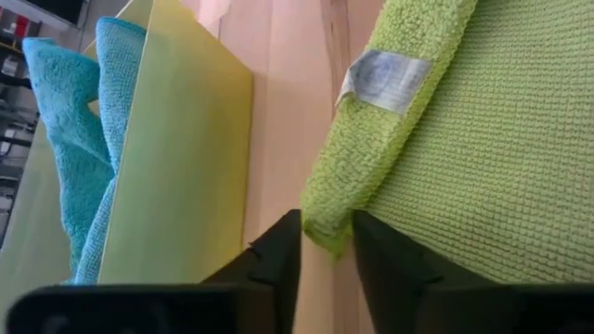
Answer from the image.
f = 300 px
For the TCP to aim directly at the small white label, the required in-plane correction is 0.8 inches right and 2.0 inches up.
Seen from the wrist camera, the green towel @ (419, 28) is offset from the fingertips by 1.2 inches right.
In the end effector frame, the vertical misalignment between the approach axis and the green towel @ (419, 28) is 2.6 inches up.
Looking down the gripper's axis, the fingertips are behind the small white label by 0.5 inches.
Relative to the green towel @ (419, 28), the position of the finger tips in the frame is lower.
